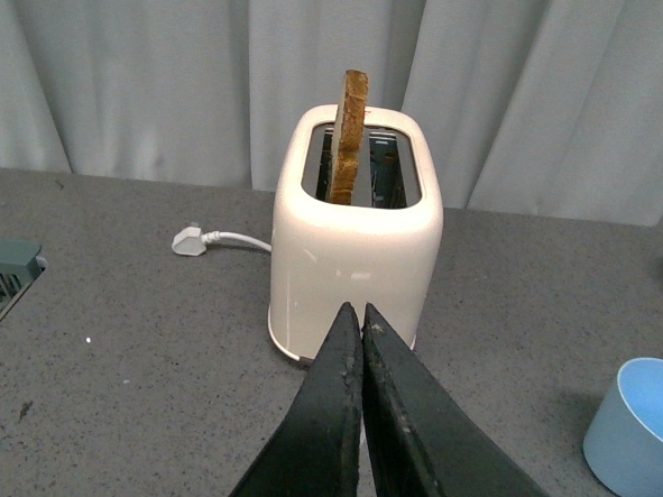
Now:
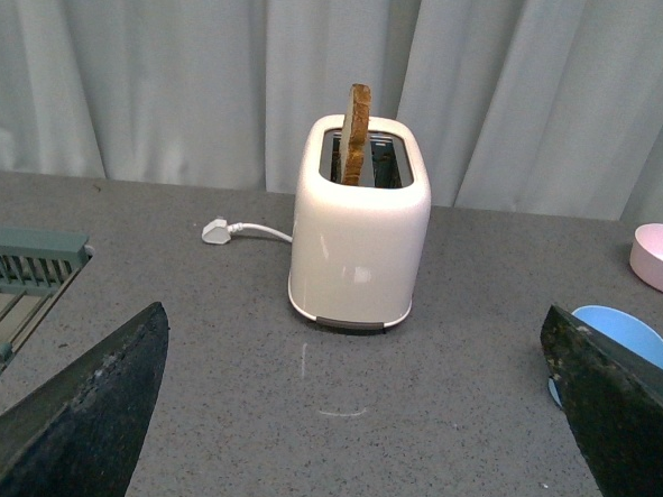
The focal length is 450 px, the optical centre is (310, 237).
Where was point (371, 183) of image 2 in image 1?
[367, 198]
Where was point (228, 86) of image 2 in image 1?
[205, 69]
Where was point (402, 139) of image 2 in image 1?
[407, 137]
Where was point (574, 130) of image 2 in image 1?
[612, 123]
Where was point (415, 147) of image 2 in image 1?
[424, 147]
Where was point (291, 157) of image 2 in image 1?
[279, 151]
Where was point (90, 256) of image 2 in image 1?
[42, 269]
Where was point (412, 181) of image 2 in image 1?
[419, 196]
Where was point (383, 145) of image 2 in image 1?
[384, 143]
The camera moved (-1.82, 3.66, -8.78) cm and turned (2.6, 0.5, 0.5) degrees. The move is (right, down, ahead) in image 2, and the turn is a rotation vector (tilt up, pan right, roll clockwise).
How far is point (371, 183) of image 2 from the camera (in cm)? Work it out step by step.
In image 1: (367, 198)
Lens distortion: small
Without the rotation = (367, 198) rotated by (-2.6, -0.5, -0.5) degrees = (363, 218)
Shift in y = 218 - 183 = 35 px
Pixels from centre = 218 - 237 = -19 px
Depth = (focal length * move down - pixels from centre * move ahead) / shift = (450 * 3.66 - (-19) * (-8.78)) / 35 = (1647 - 166.82) / 35 = 1480.18 / 35 = 42.3 cm
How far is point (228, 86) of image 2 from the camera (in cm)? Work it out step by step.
In image 1: (205, 69)
Lens distortion: small
Without the rotation = (205, 69) rotated by (-2.6, -0.5, -0.5) degrees = (201, 92)
Shift in x = 201 - 228 = -27 px
Pixels from centre = 201 - 310 = -109 px
Depth = (focal length * move right - pixels from centre * move ahead) / shift = (450 * (-1.82) - (-109) * (-8.78)) / (-27) = (-819 - 957.02) / (-27) = -1776.02 / (-27) = 65.8 cm
